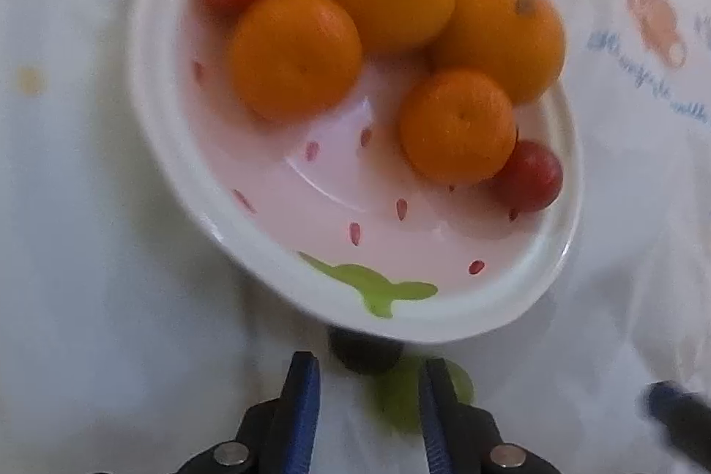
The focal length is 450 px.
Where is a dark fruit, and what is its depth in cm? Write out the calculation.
Location: (364, 353)
Edge pixels: (329, 345), (398, 362)
Size in the image = sqrt((398 - 329)^2 + (362 - 345)^2) = 71 px
True size: about 2.5 cm
Distance = focal length * true size / size in the image = 450 * 2.5 / 71 = 15.8 cm
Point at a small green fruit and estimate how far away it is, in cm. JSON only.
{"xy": [401, 397], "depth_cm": 15.1}
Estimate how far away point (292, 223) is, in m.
0.14
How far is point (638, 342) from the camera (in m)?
0.23
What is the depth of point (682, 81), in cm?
30.4
